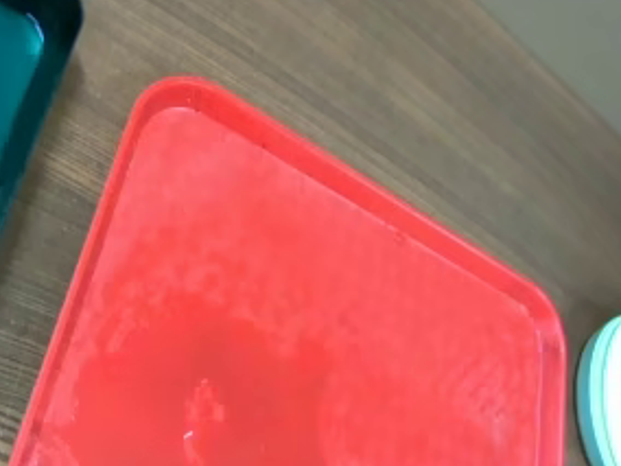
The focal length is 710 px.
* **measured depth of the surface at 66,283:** 356 millimetres
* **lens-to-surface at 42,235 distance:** 356 millimetres
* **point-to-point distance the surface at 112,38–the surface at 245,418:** 235 millimetres
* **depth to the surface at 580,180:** 709 millimetres
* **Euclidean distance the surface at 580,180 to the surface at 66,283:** 528 millimetres
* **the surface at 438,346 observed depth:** 519 millimetres
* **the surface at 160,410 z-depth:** 370 millimetres
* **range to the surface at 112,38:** 413 millimetres
